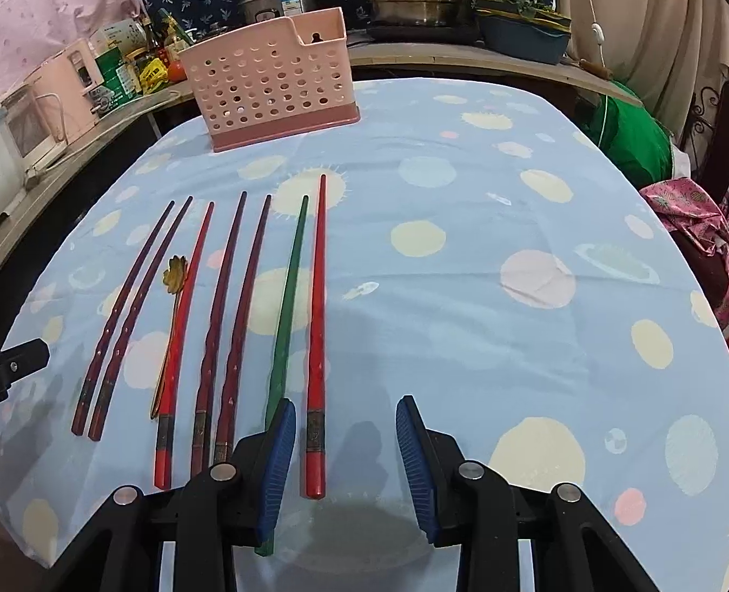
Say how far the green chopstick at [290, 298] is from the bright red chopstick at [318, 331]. My estimate is 3.0 cm.
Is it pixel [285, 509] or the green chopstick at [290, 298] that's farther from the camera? Probably the green chopstick at [290, 298].
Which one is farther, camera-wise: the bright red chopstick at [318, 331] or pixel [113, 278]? That's pixel [113, 278].
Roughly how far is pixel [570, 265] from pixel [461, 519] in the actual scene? It comes to 17.5 cm.
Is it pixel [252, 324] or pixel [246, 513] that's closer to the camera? That would be pixel [246, 513].
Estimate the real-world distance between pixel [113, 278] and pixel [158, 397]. Close to 14.6 cm.
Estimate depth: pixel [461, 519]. Depth: 6.2 cm.
